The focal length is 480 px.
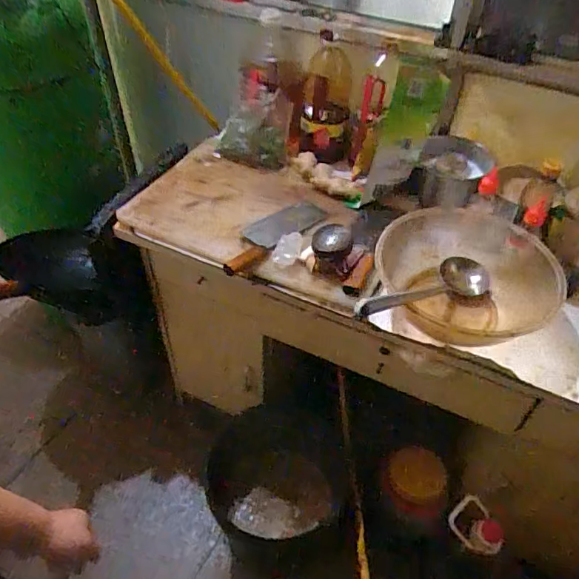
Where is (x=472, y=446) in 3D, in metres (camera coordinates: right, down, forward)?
(0.407, 0.351, 1.080)

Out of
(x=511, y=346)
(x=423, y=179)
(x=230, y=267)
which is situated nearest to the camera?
(x=511, y=346)

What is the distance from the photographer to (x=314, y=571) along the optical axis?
1247 mm

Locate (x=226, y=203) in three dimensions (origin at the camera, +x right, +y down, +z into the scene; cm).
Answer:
(-13.7, -18.6, 104.4)

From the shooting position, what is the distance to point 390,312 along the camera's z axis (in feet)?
2.656

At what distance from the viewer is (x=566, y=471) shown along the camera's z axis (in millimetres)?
889

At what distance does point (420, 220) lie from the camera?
89.4 cm

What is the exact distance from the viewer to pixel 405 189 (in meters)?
1.039

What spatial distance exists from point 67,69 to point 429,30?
0.938m

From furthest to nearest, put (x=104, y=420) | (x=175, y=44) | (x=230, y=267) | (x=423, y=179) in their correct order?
(x=104, y=420) > (x=175, y=44) > (x=423, y=179) > (x=230, y=267)

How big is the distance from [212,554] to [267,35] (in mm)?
1299

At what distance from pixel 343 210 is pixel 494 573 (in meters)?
0.971

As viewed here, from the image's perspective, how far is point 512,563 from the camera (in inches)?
46.96

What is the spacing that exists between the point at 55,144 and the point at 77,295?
44.1 cm

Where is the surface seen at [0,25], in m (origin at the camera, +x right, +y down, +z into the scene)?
(-0.685, -0.625, 1.147)

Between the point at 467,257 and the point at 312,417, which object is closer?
the point at 467,257

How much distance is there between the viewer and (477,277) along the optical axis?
896 millimetres

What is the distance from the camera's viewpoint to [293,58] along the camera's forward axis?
1153 millimetres

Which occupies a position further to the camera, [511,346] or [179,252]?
[179,252]

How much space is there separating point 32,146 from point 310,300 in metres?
0.973

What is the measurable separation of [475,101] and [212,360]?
885mm

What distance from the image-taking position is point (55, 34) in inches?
48.16
